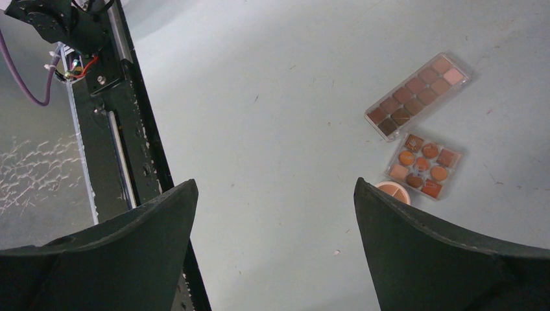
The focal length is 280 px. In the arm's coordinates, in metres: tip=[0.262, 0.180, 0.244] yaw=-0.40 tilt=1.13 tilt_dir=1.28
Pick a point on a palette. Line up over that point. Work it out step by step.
Palette: pixel (407, 103)
Spot straight below the gripper: (314, 206)
Gap right in the picture ≈ 0.125 m
Gap up in the picture ≈ 0.131 m
Picture right, in the arm's axes = (cos(yaw), sin(yaw)) = (cos(-0.40), sin(-0.40)) = (0.921, -0.389)
Picture up, in the arm's axes = (-sin(yaw), cos(yaw)) = (0.389, 0.921)
Move = gap right × picture right + gap up × picture up = 0.125 × (0.921, -0.389) + 0.131 × (0.389, 0.921) = (0.166, 0.072) m
Target = tip + move = (0.262, 0.180) + (0.166, 0.072) = (0.428, 0.252) m
Length of the move = √(0.166² + 0.072²) = 0.181 m
Lined up already (within 0.02 m)? 0.181 ≥ 0.02, so no
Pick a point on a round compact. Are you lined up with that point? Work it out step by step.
Round compact: pixel (390, 184)
Spot straight below the gripper: (314, 206)
Gap right in the picture ≈ 0.094 m
Gap up in the picture ≈ 0.024 m
Picture right, in the arm's axes = (cos(yaw), sin(yaw)) = (cos(-0.40), sin(-0.40)) = (0.921, -0.389)
Picture up, in the arm's axes = (-sin(yaw), cos(yaw)) = (0.389, 0.921)
Move = gap right × picture right + gap up × picture up = 0.094 × (0.921, -0.389) + 0.024 × (0.389, 0.921) = (0.096, -0.014) m
Target = tip + move = (0.262, 0.180) + (0.096, -0.014) = (0.358, 0.166) m
Length of the move = √(0.096² + (-0.014)²) = 0.097 m
Lined up (within 0.02 m)? 0.097 ≥ 0.02, so no
